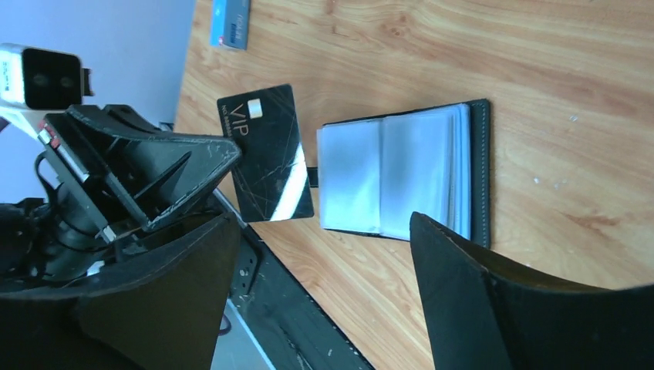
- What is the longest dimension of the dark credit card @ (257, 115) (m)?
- 0.084 m
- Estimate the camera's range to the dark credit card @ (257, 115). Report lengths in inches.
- 8.2 in
